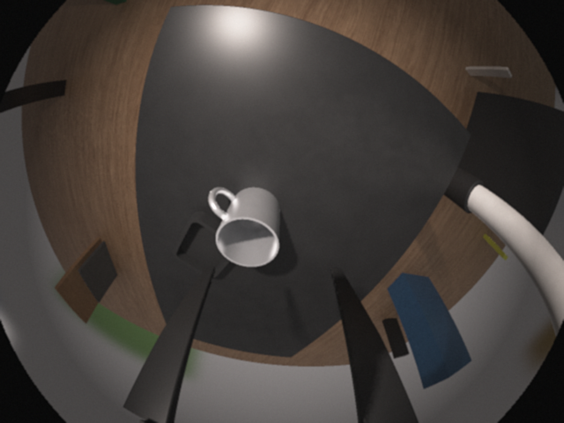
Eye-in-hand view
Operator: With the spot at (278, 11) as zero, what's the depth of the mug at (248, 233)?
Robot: -32.2cm.
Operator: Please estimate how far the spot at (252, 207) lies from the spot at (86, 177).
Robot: 215.6cm.
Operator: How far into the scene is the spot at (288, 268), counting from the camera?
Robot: 39.2cm.
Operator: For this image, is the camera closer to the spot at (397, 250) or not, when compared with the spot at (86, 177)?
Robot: Yes.
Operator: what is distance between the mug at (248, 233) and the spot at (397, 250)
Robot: 33.3cm.
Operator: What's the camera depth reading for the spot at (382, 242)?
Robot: 35.9cm.
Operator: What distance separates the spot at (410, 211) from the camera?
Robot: 31.9cm.
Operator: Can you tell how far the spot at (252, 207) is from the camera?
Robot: 24.3cm.
